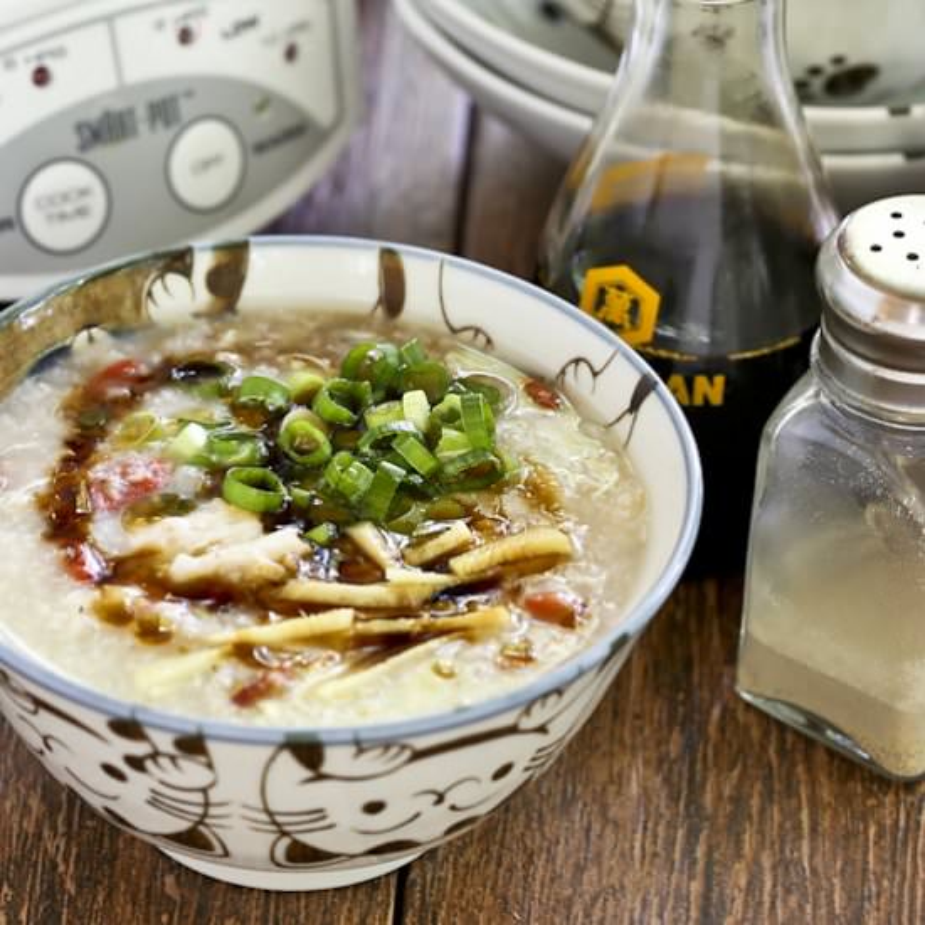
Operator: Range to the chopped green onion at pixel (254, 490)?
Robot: 50.8 centimeters.
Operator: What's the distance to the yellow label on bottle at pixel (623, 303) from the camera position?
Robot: 56.4 centimeters.
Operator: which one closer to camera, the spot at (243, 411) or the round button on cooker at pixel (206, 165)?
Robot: The spot at (243, 411).
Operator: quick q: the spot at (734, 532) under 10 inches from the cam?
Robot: No.
